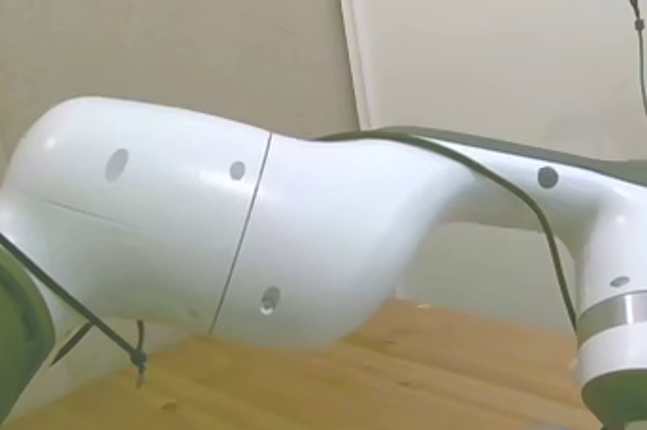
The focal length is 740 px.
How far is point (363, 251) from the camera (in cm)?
35.2
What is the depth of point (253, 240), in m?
0.332
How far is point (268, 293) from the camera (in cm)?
33.8
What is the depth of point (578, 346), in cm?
45.1
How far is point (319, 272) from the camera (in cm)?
34.2
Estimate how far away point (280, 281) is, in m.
0.337
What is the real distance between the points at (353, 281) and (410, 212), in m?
0.051
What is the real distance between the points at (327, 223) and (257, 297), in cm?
4.6
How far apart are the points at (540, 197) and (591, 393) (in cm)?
12.0
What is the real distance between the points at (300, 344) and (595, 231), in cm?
20.8
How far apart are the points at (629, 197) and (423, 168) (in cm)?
14.5
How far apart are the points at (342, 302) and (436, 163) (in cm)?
10.3
